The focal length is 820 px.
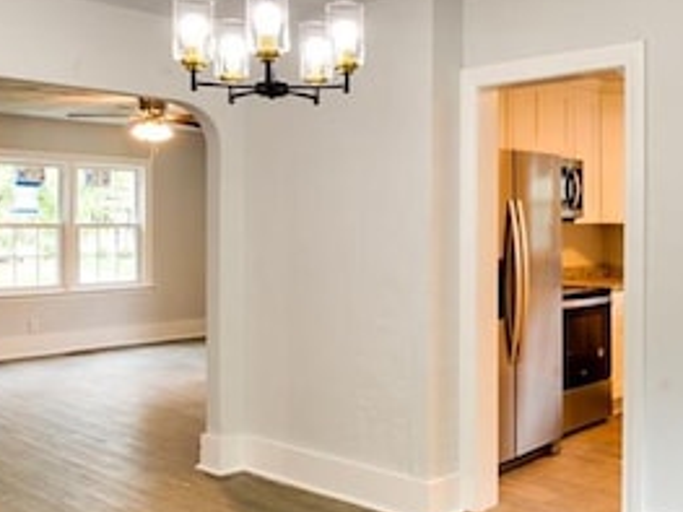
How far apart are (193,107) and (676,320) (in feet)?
9.29

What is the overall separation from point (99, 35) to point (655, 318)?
121 inches

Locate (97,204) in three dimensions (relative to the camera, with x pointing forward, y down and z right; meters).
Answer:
(9.86, -0.61, -2.72)

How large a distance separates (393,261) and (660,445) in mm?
1529

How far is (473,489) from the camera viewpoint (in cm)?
404

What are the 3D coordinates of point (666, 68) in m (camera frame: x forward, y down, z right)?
(3.23, -0.78, 1.36)

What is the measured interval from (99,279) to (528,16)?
7.24 meters

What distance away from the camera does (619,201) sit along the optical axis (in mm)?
6148

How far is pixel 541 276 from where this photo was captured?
15.4ft

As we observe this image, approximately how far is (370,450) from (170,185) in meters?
6.71

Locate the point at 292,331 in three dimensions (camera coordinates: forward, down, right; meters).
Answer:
(4.63, 0.41, -0.25)

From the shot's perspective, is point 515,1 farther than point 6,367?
No

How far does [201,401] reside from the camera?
6896 millimetres

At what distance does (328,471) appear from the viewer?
443 centimetres

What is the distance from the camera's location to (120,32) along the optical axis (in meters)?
4.43

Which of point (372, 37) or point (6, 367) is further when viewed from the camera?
point (6, 367)

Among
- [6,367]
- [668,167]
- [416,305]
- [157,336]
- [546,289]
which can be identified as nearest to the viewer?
[668,167]

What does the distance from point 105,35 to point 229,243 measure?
1298 millimetres

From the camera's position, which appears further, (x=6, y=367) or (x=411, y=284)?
(x=6, y=367)

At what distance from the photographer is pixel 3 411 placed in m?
6.68

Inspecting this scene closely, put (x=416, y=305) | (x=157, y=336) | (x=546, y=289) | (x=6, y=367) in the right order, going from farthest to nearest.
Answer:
1. (x=157, y=336)
2. (x=6, y=367)
3. (x=546, y=289)
4. (x=416, y=305)

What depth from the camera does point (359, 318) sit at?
427 cm

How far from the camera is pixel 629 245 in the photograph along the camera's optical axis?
3343 mm
